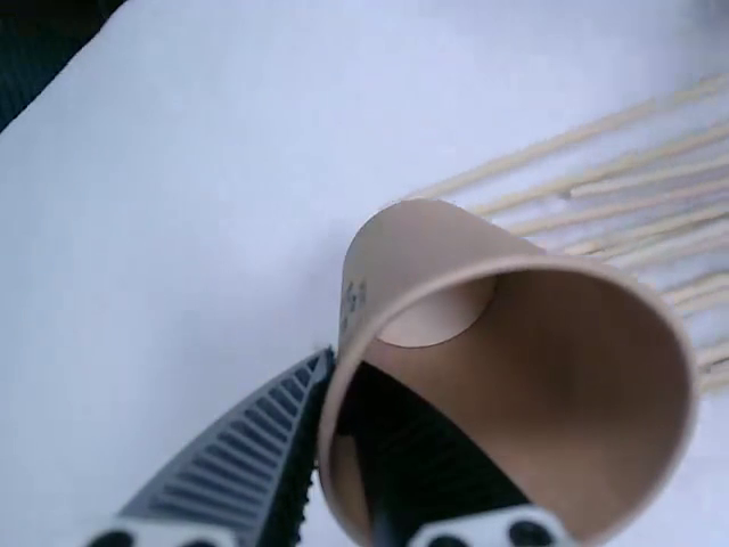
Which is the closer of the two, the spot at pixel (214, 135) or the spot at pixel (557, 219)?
The spot at pixel (557, 219).
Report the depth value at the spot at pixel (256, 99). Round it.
0.25 m.
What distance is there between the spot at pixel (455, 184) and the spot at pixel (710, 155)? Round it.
0.09 m.
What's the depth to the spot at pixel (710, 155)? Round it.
0.19 m.
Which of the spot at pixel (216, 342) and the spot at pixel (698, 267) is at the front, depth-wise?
The spot at pixel (698, 267).
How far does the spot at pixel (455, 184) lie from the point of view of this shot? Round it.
0.22 m.
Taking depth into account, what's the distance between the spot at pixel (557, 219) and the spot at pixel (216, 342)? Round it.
0.17 m.
